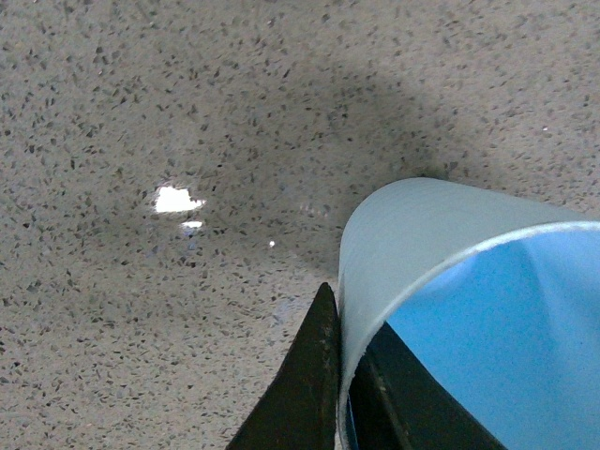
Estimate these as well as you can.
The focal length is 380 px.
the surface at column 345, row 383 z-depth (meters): 0.070
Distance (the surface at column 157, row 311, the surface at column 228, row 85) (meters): 0.090
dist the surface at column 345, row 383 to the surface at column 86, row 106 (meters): 0.120
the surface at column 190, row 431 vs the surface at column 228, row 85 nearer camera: surface at column 228, row 85
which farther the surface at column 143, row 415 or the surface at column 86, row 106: surface at column 143, row 415
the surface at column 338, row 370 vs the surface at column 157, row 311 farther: surface at column 157, row 311
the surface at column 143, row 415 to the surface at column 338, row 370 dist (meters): 0.125
